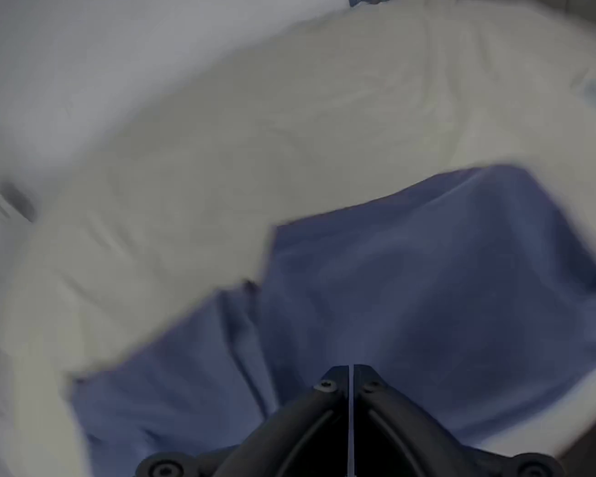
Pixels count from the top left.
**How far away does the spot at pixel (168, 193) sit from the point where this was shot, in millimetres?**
I'd estimate 264 millimetres.

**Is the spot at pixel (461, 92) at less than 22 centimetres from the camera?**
no

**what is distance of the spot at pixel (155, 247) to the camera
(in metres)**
The depth is 0.230 metres.

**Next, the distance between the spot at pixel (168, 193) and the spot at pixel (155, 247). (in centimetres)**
Around 6.5 centimetres, point to point.

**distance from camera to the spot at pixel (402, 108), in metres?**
Somewhere near 0.276 metres.

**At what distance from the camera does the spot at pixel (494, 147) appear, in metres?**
The spot at pixel (494, 147) sits about 0.224 metres away.

